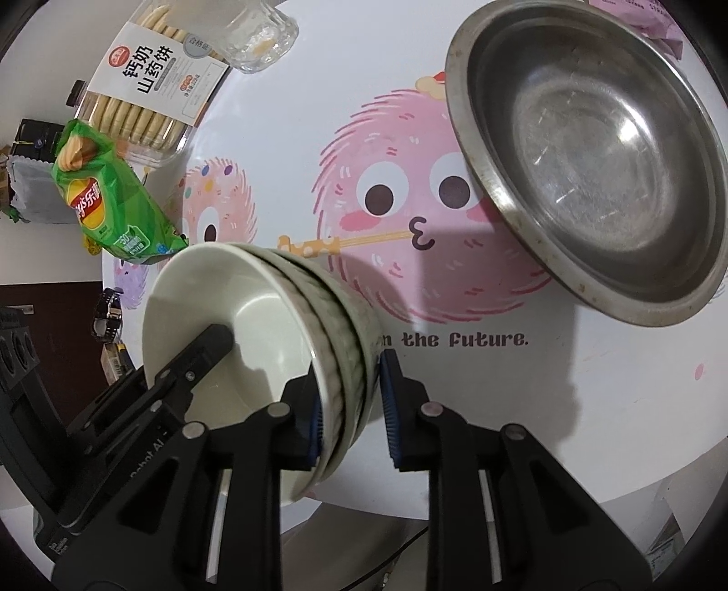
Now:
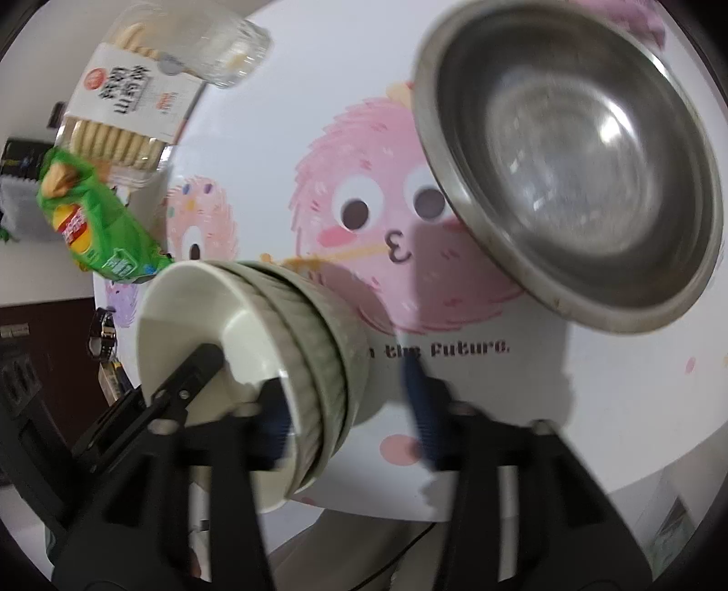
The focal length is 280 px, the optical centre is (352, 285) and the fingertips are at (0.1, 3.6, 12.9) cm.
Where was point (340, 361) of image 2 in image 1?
[360, 348]
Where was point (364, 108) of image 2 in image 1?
[393, 98]
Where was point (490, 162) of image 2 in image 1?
[515, 155]
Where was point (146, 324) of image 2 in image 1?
[156, 304]
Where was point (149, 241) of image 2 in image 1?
[164, 220]
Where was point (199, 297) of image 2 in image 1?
[215, 279]
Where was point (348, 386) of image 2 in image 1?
[367, 375]
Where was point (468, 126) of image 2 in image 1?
[496, 117]
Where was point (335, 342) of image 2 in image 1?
[354, 329]
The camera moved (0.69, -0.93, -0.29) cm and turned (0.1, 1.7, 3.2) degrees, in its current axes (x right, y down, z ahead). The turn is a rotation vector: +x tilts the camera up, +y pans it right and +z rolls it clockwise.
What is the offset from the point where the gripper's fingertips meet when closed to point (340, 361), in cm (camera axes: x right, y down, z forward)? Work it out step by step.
Match in image 1: (360, 348)
Lens distortion: small
Without the rotation = (360, 348) rotated by (-0.1, -1.7, -3.2) degrees = (355, 348)
Shift in x = 355 - 340 = 15 px
Pixels from centre = 355 - 352 = 3 px
Depth = (focal length * move right - pixels from centre * move ahead) / shift = (280 * 0.69 - 3 * (-0.29)) / 15 = (193.2 - (-0.87)) / 15 = 194.07 / 15 = 12.9 cm
Right of the camera = (x - centre x) * depth / focal length = (340 - 352) * 12.9 / 280 = -0.6 cm
Down from the camera = (y - centre y) * depth / focal length = (361 - 285) * 12.9 / 280 = 3.5 cm
From the fingertips = (right, down, depth) - fingertips = (-0.6, 3.5, 12.9) - (0.1, 3.6, 12.9) = (-0.7, -0.1, 0.0) cm
Between the fingers? yes
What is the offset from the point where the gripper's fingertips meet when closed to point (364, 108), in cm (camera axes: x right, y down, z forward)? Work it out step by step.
Match in image 1: (393, 98)
Lens distortion: too large to triangulate
Estimated depth ~ 16.0 cm
Right of the camera ~ 0.8 cm
Down from the camera ~ -11.8 cm
From the fingertips = (right, down, depth) - fingertips = (0.8, -11.8, 16.0) - (0.1, 3.6, 12.9) = (0.7, -15.4, 3.1) cm
Between the fingers? no
